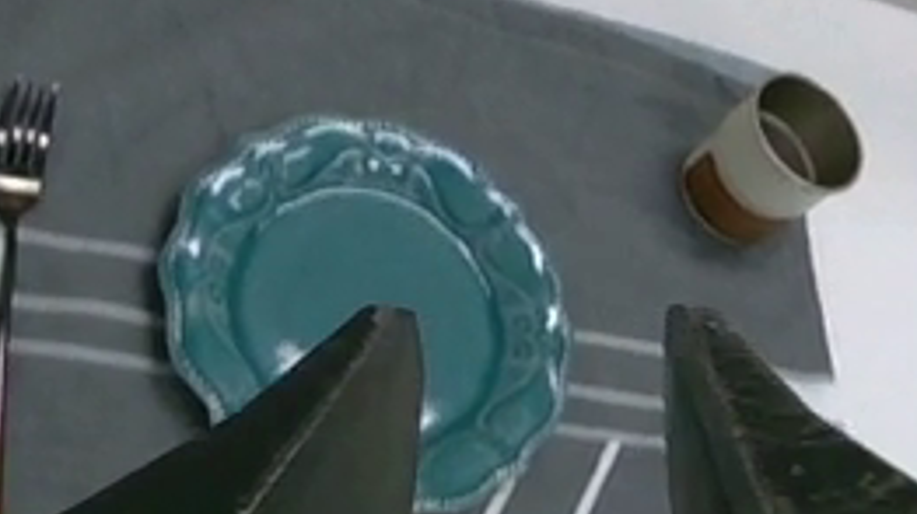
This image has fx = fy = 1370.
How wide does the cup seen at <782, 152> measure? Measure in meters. 0.069 meters wide.
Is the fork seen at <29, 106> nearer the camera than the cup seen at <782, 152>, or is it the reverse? The fork is closer to the camera.
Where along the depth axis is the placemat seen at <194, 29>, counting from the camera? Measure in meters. Close to 0.681 meters.
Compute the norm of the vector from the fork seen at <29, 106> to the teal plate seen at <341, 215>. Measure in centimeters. About 15.2 centimeters, straight-line.
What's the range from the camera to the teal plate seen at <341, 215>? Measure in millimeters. The depth is 675 millimeters.
